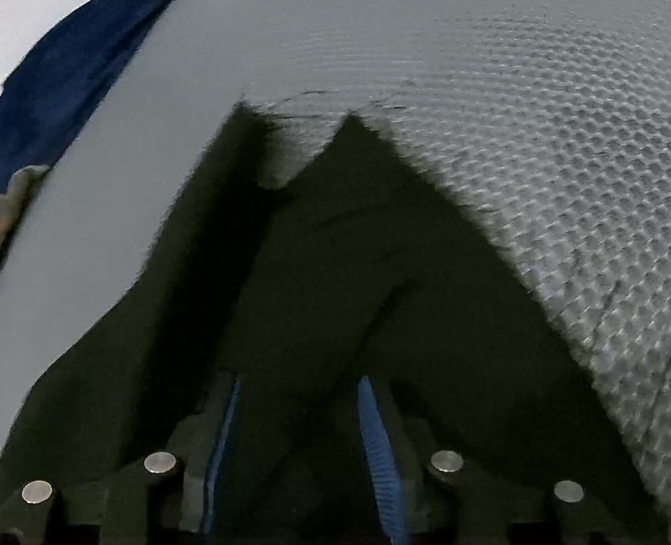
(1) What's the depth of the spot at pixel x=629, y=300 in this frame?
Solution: 9 cm.
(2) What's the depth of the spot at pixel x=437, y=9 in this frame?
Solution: 16 cm.
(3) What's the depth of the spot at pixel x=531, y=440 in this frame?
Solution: 10 cm.
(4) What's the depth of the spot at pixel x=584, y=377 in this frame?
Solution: 10 cm.
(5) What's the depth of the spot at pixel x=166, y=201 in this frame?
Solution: 23 cm.
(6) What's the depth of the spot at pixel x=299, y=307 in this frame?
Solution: 15 cm.
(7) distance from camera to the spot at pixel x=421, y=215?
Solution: 14 cm.
